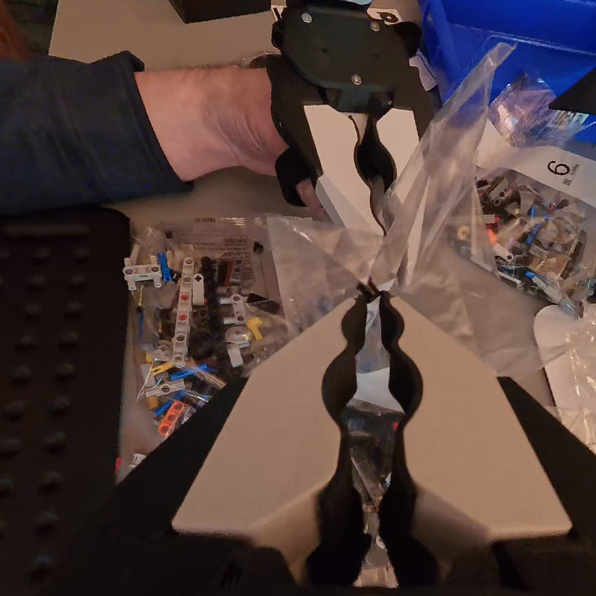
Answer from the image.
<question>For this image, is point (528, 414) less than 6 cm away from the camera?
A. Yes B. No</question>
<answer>B.</answer>
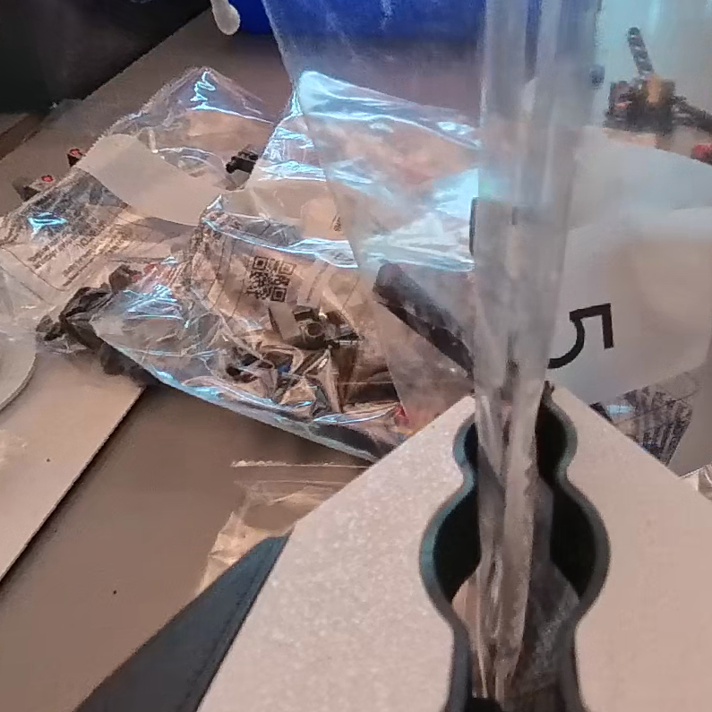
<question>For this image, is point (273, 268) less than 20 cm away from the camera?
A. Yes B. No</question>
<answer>B.</answer>
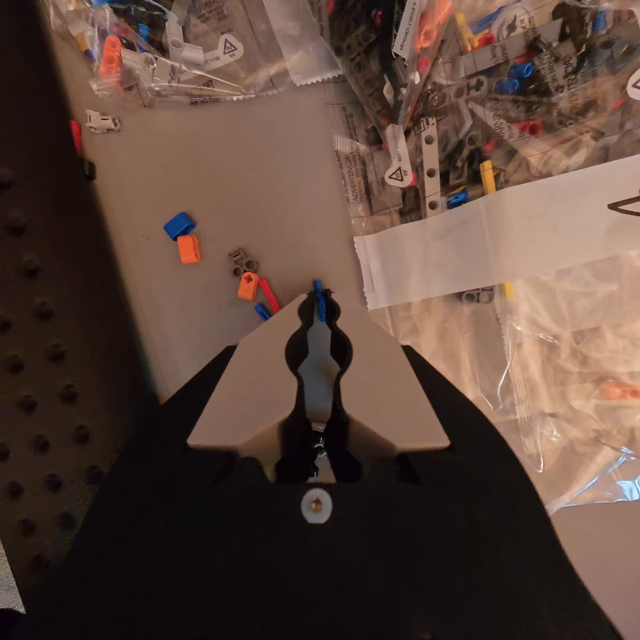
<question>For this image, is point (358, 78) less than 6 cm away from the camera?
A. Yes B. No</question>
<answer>B.</answer>
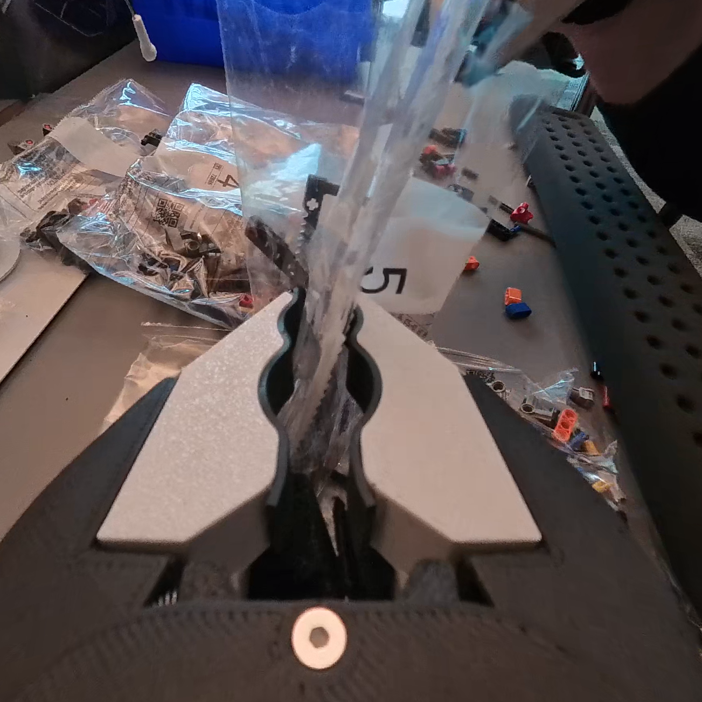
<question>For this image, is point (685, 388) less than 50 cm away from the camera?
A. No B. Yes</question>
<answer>B.</answer>
